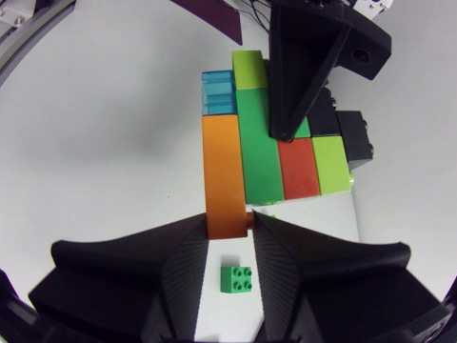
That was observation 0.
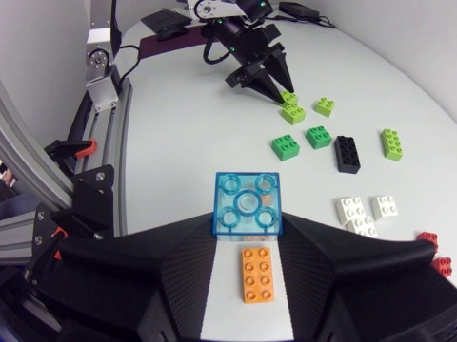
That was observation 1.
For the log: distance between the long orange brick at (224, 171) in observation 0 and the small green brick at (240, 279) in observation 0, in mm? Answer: ~173 millimetres.
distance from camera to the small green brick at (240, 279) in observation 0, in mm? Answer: ~224 millimetres.
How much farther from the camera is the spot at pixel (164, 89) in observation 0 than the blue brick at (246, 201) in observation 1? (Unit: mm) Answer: 162 millimetres.
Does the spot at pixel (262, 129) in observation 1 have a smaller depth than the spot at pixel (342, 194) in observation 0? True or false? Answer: True.
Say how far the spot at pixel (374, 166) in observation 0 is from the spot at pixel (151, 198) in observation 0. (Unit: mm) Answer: ~717 millimetres.
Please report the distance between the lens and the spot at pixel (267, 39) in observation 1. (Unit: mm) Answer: ~320 millimetres.
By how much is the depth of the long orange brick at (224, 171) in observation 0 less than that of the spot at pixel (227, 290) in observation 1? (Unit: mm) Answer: 117 millimetres.
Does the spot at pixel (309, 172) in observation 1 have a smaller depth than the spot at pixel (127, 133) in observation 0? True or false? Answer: False.
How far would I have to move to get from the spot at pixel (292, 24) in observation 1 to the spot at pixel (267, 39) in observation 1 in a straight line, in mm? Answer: ~650 millimetres.
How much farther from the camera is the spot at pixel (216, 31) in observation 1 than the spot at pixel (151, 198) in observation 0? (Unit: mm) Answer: 113 millimetres.
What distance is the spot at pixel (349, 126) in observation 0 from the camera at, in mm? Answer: ~110 millimetres.
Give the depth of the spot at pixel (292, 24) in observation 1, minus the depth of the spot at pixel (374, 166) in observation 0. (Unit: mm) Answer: 141 millimetres.
